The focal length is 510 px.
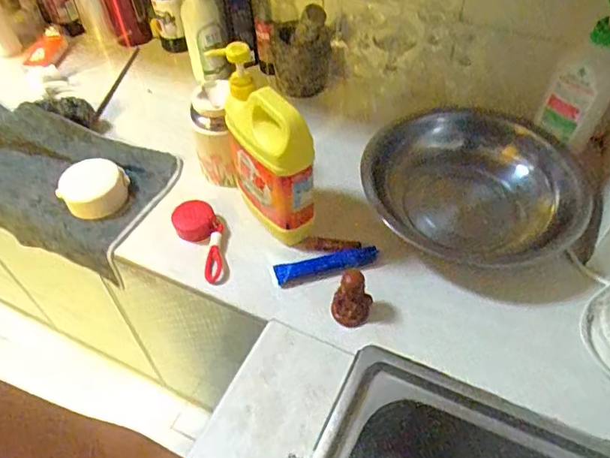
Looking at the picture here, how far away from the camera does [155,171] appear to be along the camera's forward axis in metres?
0.813

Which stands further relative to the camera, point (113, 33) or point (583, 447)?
point (113, 33)

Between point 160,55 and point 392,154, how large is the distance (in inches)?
23.08

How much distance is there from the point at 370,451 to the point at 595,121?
0.571m

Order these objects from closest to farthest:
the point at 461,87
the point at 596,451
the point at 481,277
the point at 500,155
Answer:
the point at 596,451 < the point at 481,277 < the point at 500,155 < the point at 461,87

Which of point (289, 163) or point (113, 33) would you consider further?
point (113, 33)

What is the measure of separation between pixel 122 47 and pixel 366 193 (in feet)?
1.994

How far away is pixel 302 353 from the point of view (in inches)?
25.05

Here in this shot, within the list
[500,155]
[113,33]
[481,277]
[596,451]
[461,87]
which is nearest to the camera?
[596,451]

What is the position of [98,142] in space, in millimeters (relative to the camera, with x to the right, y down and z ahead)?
(-345, -145, 854)

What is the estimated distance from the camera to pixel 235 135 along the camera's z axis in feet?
2.132

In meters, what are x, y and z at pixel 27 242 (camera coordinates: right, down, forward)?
(-0.451, 0.021, 0.829)

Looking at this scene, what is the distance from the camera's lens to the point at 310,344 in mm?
644

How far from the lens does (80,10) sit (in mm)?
1018

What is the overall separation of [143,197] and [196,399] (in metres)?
0.697

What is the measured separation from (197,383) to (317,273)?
0.716 m

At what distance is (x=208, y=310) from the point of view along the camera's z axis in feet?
2.777

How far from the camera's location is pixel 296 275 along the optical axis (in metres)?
0.701

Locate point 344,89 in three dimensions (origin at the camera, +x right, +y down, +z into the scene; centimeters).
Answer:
(7.5, -26.3, 96.3)

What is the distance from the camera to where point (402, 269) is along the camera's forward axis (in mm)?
702

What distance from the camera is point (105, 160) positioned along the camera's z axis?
79.3 cm

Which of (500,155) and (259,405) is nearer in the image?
(259,405)

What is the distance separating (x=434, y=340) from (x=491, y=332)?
7.4cm
